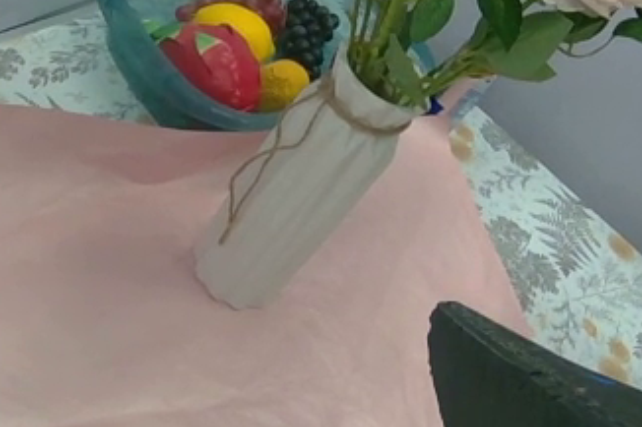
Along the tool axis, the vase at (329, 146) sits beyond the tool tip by 28.3 centimeters.
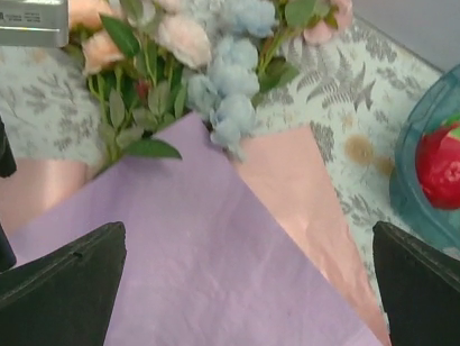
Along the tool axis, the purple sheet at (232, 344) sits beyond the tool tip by 5.9 centimeters.
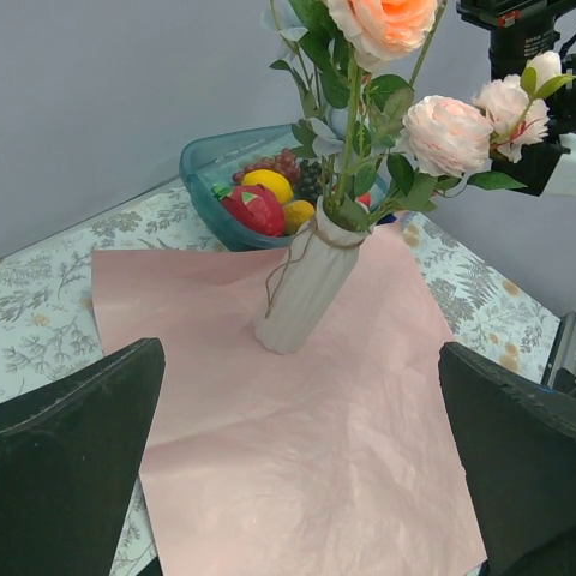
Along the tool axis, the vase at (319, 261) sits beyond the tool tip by 28.7 centimeters.
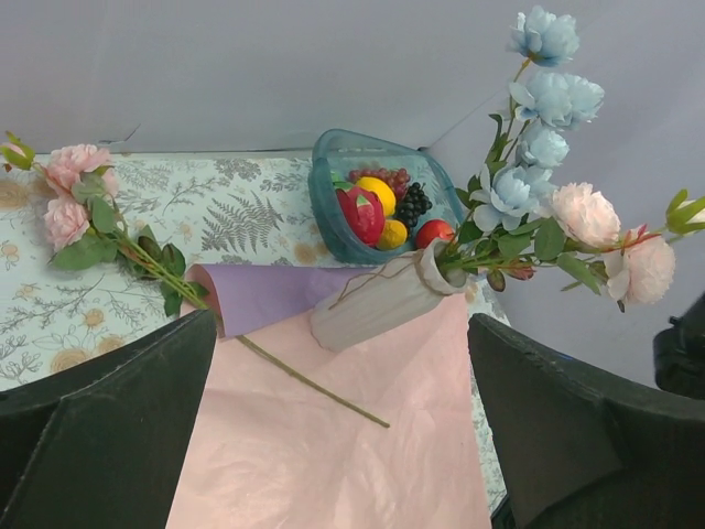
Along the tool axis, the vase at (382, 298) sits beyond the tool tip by 23.6 centimeters.
